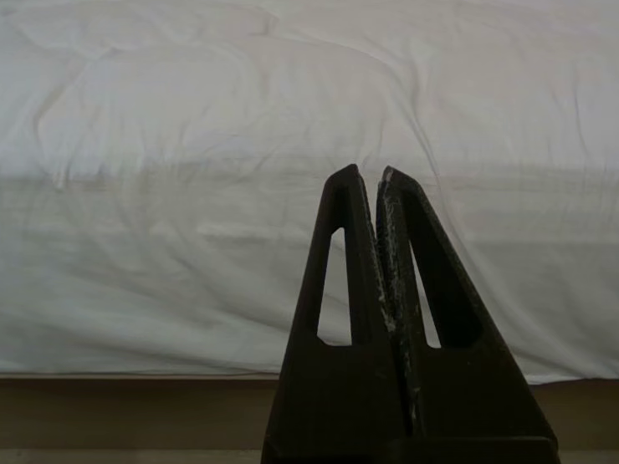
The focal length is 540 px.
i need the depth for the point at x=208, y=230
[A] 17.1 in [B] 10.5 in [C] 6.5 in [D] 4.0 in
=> A
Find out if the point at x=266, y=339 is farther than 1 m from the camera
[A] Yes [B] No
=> B
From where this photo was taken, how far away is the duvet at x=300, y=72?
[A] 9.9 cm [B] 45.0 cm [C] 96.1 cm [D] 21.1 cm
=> B
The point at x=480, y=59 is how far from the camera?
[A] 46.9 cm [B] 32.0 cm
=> A
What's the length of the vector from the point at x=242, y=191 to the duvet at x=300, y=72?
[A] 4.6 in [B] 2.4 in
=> A
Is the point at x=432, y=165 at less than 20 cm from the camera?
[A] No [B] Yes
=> A
